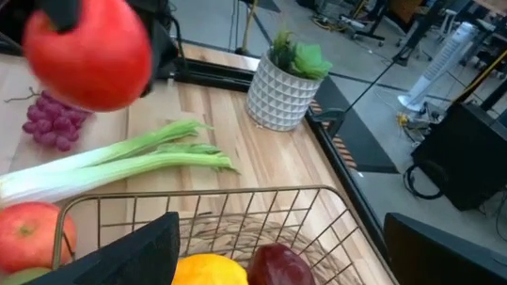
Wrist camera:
Q: Which direction should the gripper move sideways to line up with the red apple at (17, 235)?
A: left
Q: Will the fingertips go beyond the red apple at (17, 235) if the gripper is pushed forward 200 mm?
A: yes
